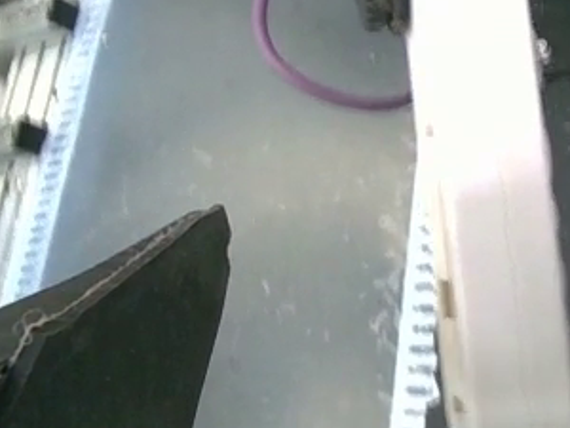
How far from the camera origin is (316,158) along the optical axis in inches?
20.96

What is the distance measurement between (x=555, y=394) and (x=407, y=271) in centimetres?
33.1

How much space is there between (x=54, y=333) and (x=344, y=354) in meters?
0.394

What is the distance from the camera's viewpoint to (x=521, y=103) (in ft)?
0.452

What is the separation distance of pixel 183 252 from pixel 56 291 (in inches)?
0.98

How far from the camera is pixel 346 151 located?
1.699ft

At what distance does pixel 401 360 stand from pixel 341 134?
0.496 feet

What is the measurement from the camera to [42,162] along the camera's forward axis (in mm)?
734

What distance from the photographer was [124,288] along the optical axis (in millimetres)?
110

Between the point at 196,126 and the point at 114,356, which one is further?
the point at 196,126

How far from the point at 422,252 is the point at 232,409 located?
0.156m

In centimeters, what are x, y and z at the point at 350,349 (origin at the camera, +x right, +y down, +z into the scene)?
(3.9, 7.6, 47.8)

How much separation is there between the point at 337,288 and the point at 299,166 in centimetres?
9.0

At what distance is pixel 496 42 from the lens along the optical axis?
138 mm

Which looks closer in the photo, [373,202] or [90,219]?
[373,202]

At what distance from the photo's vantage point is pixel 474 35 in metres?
0.139

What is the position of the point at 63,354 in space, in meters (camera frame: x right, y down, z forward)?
(-0.023, 0.015, 0.094)

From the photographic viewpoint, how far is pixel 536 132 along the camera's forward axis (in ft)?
0.451

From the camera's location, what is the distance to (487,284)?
137 millimetres

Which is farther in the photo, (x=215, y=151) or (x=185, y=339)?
(x=215, y=151)

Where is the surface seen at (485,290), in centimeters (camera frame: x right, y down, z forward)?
(3.4, 1.3, 13.7)

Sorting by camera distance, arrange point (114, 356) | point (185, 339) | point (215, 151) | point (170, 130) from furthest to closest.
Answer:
point (170, 130) > point (215, 151) > point (185, 339) > point (114, 356)

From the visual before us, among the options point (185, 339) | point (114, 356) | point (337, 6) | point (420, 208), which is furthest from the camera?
point (337, 6)
